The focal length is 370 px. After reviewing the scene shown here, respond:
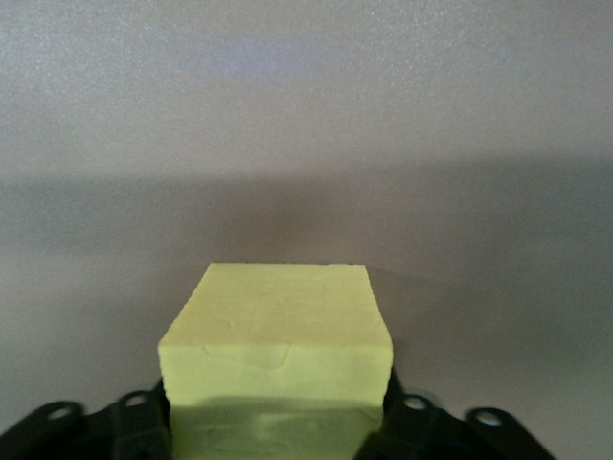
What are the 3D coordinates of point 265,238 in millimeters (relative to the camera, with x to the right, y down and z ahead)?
(-18, 2, 149)

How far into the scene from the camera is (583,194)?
14.4 cm

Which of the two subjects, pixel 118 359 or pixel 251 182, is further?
pixel 118 359

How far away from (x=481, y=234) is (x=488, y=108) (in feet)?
0.158

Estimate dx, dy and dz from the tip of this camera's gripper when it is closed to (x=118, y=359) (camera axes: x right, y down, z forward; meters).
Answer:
(-0.076, -0.005, 0.003)

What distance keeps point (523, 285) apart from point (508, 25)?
0.329 feet

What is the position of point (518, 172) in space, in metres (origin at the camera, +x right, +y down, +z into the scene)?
(0.080, -0.023, 0.142)

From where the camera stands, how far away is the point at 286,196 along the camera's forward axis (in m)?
0.144

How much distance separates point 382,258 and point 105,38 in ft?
0.424

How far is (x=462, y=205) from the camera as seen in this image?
0.477 ft

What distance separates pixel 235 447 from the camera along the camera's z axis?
0.350 feet

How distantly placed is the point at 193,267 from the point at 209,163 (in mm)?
44

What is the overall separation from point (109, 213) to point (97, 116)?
0.037 m

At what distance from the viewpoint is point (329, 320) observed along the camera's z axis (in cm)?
10.8

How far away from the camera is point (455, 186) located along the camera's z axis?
143mm

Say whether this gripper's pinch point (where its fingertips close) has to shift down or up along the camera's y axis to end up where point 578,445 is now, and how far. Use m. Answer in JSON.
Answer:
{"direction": "down", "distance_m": 0.042}

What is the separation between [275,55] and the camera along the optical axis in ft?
0.424

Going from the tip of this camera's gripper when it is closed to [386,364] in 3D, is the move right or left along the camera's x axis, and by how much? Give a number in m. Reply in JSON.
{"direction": "right", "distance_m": 0.031}

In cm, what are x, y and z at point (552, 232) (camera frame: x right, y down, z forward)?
(9.8, -0.1, 14.9)

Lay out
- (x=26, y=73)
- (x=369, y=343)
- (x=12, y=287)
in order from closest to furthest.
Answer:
(x=369, y=343), (x=26, y=73), (x=12, y=287)

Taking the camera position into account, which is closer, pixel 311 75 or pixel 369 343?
pixel 369 343

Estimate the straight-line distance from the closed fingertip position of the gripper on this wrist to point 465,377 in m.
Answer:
0.082

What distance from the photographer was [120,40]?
5.02 inches

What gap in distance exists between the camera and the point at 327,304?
118 millimetres

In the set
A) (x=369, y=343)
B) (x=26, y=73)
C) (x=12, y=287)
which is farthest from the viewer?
(x=12, y=287)

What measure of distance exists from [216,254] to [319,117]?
0.068m

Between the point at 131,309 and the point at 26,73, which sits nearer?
the point at 26,73
